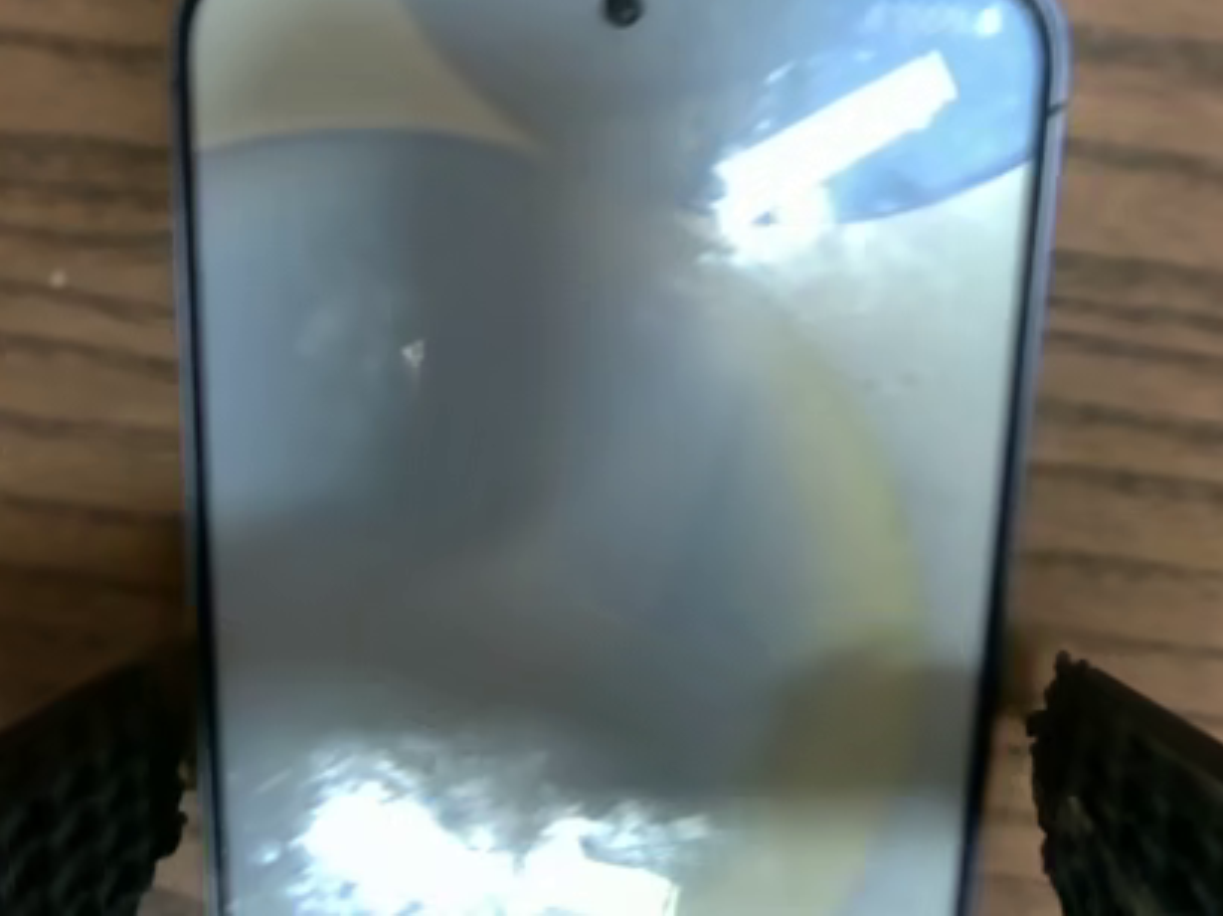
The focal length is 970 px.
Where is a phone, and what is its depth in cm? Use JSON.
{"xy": [621, 186], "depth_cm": 8.7}
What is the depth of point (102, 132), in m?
0.089
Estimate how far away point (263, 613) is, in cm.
9.3
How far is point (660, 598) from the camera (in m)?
0.094
